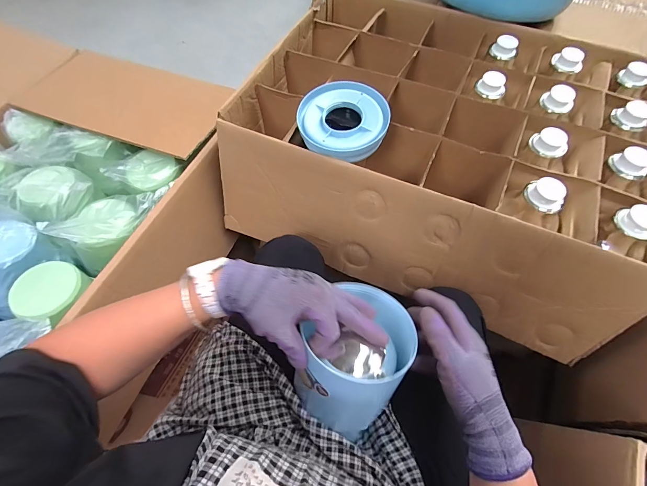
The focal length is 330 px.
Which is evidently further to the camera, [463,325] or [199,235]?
[199,235]

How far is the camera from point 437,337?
346 millimetres

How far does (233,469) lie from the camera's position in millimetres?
232

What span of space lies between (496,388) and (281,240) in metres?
0.36

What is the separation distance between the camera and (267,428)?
0.42 meters

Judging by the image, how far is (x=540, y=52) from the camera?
25.27 inches

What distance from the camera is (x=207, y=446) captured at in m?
0.25

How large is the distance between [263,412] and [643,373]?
52.4 centimetres

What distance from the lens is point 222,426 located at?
42.2cm

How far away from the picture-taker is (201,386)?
461mm

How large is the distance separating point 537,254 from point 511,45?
0.43m

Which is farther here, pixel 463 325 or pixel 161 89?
pixel 161 89

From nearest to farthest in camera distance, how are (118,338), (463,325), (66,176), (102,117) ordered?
(118,338) → (463,325) → (66,176) → (102,117)

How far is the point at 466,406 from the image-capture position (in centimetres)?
31.9

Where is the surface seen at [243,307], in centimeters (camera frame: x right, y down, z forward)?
(-8.0, 6.5, 33.1)

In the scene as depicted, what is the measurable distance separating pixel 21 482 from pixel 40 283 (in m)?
0.41

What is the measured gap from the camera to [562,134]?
50.3 centimetres

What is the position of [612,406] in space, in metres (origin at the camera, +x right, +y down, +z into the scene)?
(0.427, 0.242, 0.486)

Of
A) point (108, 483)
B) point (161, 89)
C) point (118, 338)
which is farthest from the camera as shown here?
point (161, 89)

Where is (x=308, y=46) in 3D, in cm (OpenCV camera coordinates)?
(-3.3, -44.4, 74.7)

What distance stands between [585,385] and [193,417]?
60.6 cm

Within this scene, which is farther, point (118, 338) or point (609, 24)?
point (609, 24)

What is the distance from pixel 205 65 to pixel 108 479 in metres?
2.28
